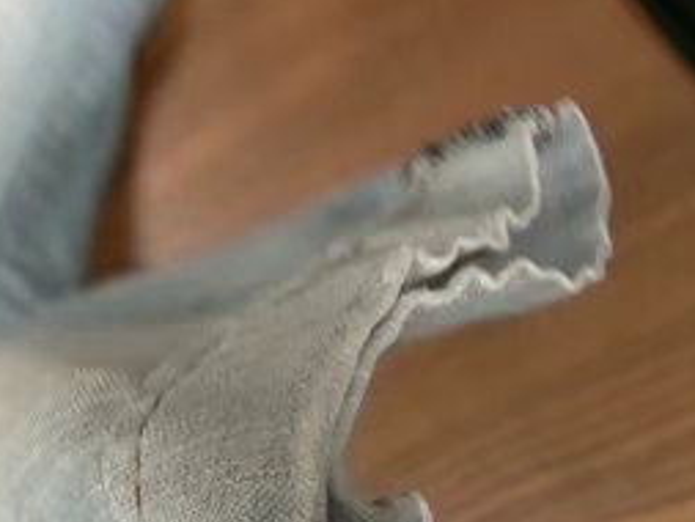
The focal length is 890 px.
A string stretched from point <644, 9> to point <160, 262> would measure 24 centimetres.
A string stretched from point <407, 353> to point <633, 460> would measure 10 centimetres.
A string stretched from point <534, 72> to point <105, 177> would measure 21 centimetres.
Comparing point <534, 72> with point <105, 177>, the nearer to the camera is point <534, 72>.
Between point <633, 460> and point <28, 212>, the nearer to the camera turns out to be point <633, 460>.
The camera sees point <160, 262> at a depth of 43 centimetres.
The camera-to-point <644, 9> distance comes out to 35 centimetres.
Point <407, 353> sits 39 centimetres from the camera.
